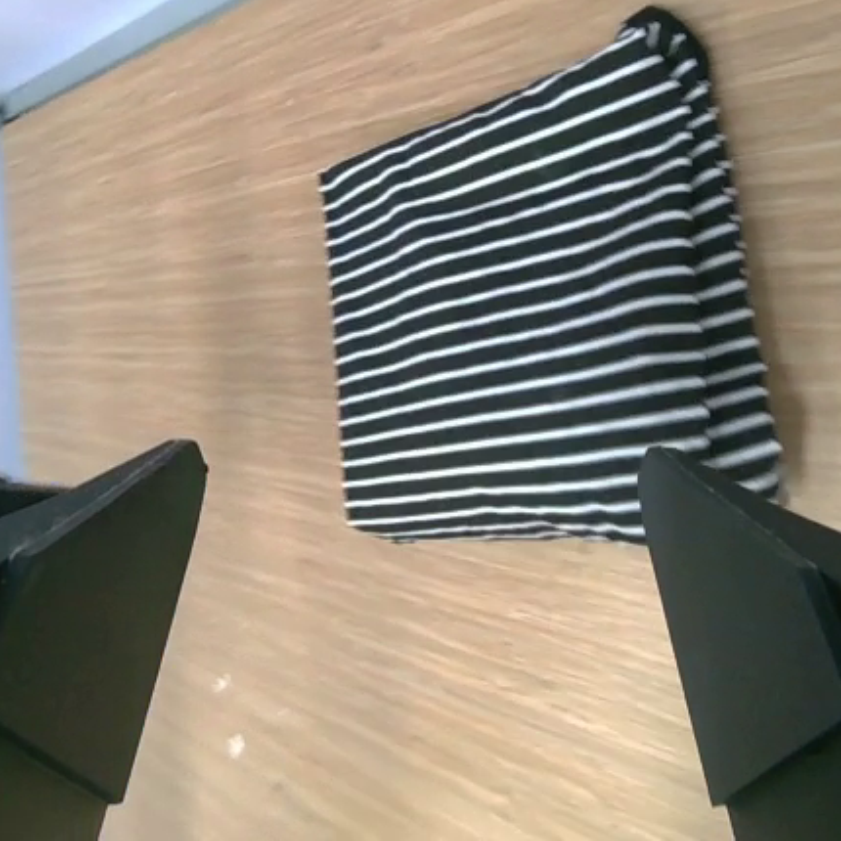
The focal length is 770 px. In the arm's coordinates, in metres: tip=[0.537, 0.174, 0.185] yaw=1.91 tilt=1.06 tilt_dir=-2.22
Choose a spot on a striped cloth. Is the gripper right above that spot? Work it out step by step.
Striped cloth: pixel (540, 308)
Where the gripper would land: (719, 410)
Error right in the picture ~ -0.062 m
Error up in the picture ~ 0.034 m
Picture right, in the arm's axes = (cos(yaw), sin(yaw)) = (cos(1.91), sin(1.91)) = (-0.333, 0.943)
Picture up, in the arm's axes = (-sin(yaw), cos(yaw)) = (-0.943, -0.333)
Move = error right * picture right + error up * picture up = -0.062 * (-0.333, 0.943) + 0.034 * (-0.943, -0.333) = (-0.011, -0.070) m
Target = tip + move = (0.537, 0.174) + (-0.011, -0.070) = (0.526, 0.104) m
Distance to move = sqrt((-0.011)**2 + (-0.070)**2) = 0.071 m
Lined up (within 0.02 m)? 0.071 >= 0.02, so no
